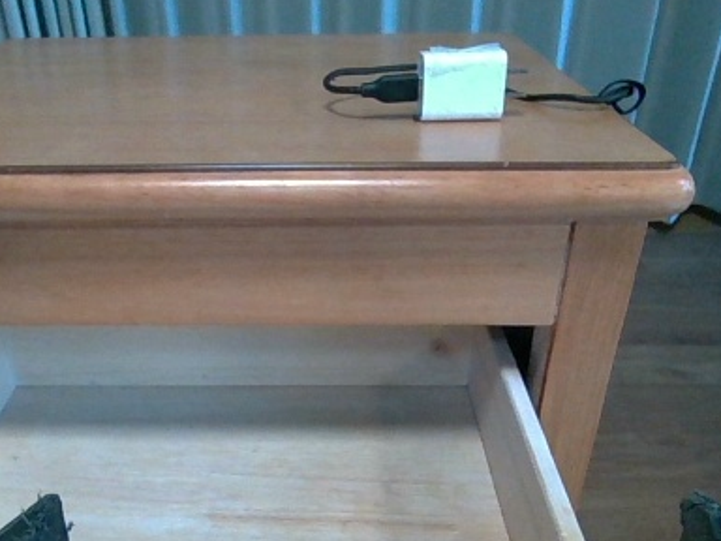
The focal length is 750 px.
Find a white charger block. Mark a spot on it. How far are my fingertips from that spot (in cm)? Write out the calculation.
Where the fingertips would meet: pixel (358, 515), depth: about 10.0 cm
White charger block: pixel (462, 79), depth: about 42.0 cm
Forward = object depth - fingertip depth = 42.0 - 10.0 = 32.0 cm
Right of the fingertips: about 8.4 cm
Down from the fingertips: about -17.3 cm
Distance = sqrt(forward^2 + right^2 + down^2) = sqrt(32.0^2 + 8.4^2 + (-17.3)^2) = 37.3 cm
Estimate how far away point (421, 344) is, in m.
0.52
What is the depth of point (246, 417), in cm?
51.4
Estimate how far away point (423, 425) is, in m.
0.50
